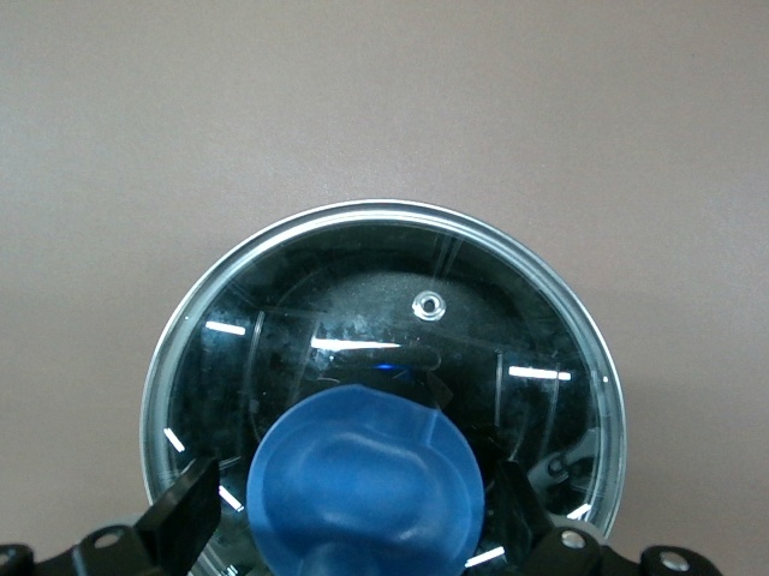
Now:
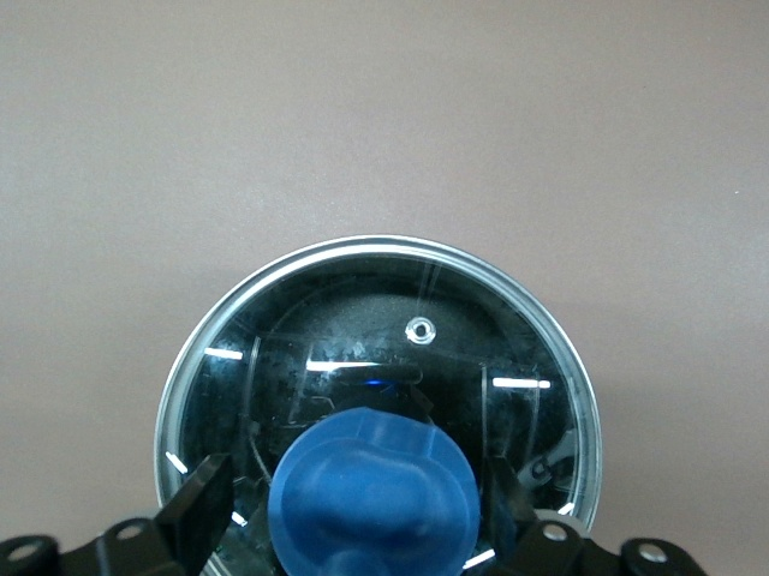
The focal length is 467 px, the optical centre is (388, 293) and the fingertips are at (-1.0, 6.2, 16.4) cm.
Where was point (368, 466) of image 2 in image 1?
[360, 450]
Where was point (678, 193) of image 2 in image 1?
[724, 174]
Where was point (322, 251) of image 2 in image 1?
[328, 215]
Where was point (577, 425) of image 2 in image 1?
[599, 423]
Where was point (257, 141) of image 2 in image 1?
[270, 104]
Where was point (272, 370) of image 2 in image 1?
[265, 341]
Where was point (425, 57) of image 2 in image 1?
[452, 17]
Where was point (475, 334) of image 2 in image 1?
[489, 314]
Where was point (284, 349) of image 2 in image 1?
[279, 320]
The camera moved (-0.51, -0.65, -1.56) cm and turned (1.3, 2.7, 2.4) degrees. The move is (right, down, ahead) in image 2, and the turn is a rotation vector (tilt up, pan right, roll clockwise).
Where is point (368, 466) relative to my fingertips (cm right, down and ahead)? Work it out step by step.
Same point in image 1: (360, 450)
Lens distortion: small
Without the rotation = (360, 450) rotated by (-1.3, -2.7, -2.4) degrees = (344, 464)
Parallax in x = 344 - 368 = -24 px
Pixels from centre = 344 - 388 = -44 px
Depth = (focal length * move right - pixels from centre * move ahead) / parallax = (467 * (-0.51) - (-44) * (-1.56)) / (-24) = (-238.17 - 68.64) / (-24) = -306.81 / (-24) = 12.8 cm
Right of the camera = (x - centre x) * depth / focal length = (368 - 388) * 12.8 / 467 = -0.5 cm
Down from the camera = (y - centre y) * depth / focal length = (466 - 293) * 12.8 / 467 = 4.7 cm
From the fingertips = (right, down, depth) - fingertips = (-0.5, 4.7, 12.8) - (-1.0, 6.2, 16.4) = (0.5, -1.5, -3.6) cm
Between the fingers? maybe
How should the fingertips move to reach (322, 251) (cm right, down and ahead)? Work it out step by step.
Same point in image 1: (328, 215)
Lens distortion: small
Without the rotation = (328, 215) rotated by (-1.3, -2.7, -2.4) degrees = (303, 228)
Parallax in y = 228 - 251 = -23 px
Pixels from centre = 228 - 293 = -65 px
Depth = (focal length * move down - pixels from centre * move ahead) / parallax = (467 * (-0.65) - (-65) * (-1.56)) / (-23) = (-303.55 - 101.4) / (-23) = -404.95 / (-23) = 17.6 cm
Right of the camera = (x - centre x) * depth / focal length = (322 - 388) * 17.6 / 467 = -2.5 cm
Down from the camera = (y - centre y) * depth / focal length = (251 - 293) * 17.6 / 467 = -1.6 cm
From the fingertips = (right, down, depth) - fingertips = (-2.5, -1.6, 17.6) - (-1.0, 6.2, 16.4) = (-1.5, -7.8, 1.2) cm
Between the fingers? no
